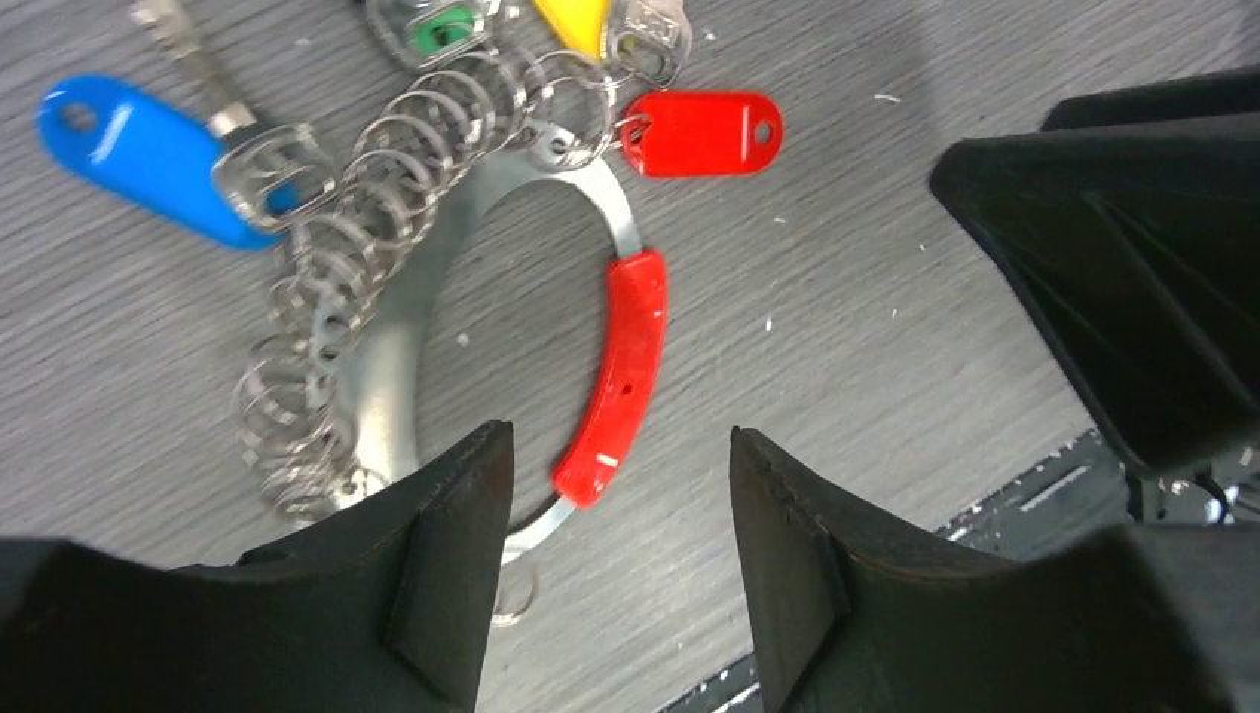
1. If the arm must stay on the far side of the blue key at pixel (x=119, y=140) from the green tag at pixel (x=439, y=36), which side of the blue key at pixel (x=119, y=140) should it be on, left or right?
Left
2. Sweeping the green tag at pixel (x=439, y=36) away from the red-tagged key at pixel (x=693, y=132) means moving it which way in the image, left or right?
Left
3. Viewed from the camera, which direction does the blue key at pixel (x=119, y=140) move if it trades places with the red-tagged key at pixel (x=693, y=132): left or right?
Right
